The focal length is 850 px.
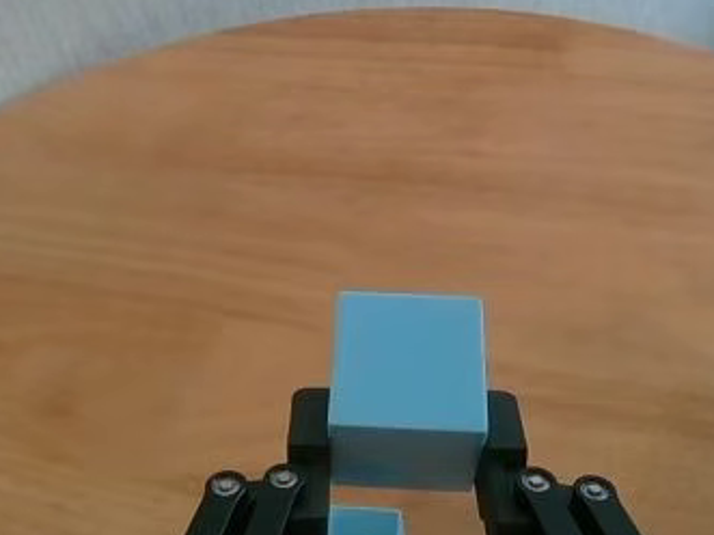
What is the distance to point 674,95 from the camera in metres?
0.397

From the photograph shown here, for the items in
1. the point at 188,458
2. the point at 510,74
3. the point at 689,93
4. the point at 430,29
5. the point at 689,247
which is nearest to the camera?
the point at 188,458

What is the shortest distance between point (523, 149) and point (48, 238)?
0.733 feet

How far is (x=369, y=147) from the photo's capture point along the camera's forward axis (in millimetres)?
403

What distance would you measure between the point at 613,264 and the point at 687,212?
43 millimetres

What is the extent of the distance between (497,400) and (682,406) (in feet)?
0.475

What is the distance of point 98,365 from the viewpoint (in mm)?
339

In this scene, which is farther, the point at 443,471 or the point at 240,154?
the point at 240,154

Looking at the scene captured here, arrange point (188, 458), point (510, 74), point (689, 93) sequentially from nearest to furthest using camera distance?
point (188, 458) → point (689, 93) → point (510, 74)

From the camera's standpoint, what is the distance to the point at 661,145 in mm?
376

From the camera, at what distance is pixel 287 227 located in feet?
1.232

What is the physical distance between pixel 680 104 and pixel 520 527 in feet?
0.985

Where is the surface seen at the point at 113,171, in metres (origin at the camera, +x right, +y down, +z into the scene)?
(-0.122, -0.048, 0.419)

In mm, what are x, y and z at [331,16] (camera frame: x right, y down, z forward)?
(-15, -147, 484)

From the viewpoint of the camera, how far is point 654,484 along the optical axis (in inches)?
10.80

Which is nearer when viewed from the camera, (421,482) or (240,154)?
(421,482)

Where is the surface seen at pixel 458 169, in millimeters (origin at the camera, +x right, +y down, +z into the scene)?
(46, -45, 385)

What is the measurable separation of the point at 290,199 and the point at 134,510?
6.06 inches

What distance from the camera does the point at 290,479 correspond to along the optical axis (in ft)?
0.497

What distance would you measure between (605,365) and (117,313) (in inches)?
7.69

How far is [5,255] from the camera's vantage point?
388mm

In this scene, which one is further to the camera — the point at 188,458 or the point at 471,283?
the point at 471,283

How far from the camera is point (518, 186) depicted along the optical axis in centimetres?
37.2
